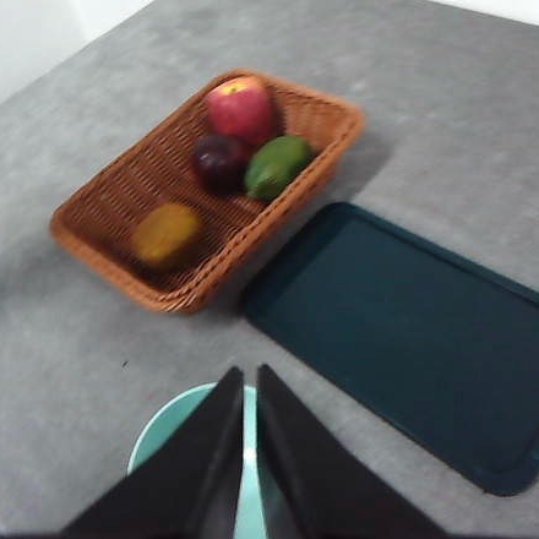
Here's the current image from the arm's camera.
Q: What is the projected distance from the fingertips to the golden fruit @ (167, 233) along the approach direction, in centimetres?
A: Approx. 37.5 centimetres
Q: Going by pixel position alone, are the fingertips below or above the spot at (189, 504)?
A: Above
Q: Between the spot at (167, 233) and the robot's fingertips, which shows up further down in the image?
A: The robot's fingertips
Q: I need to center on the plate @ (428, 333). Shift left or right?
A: Right
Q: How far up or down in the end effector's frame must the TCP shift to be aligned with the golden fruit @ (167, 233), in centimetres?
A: Down: 9.6 centimetres
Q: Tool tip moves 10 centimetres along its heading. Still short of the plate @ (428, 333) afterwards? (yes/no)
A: Yes
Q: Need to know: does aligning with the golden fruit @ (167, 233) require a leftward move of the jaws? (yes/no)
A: Yes
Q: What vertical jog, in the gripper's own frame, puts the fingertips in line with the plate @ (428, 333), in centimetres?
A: Down: 15.4 centimetres
